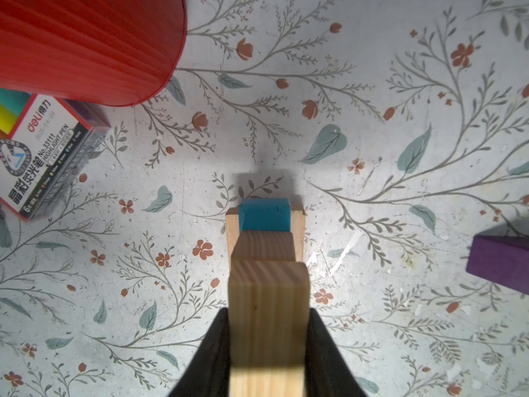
**Picture this frame reflected across its vertical center line. On which side of the teal-blue block @ 274,217, right or left, does the purple block @ 521,263 land?**
left

**To wedge a folded napkin into the gap between the purple block @ 521,263 and the teal-blue block @ 274,217, which side of the purple block @ 521,263 should it go against, from the camera's view: left or right?**
left

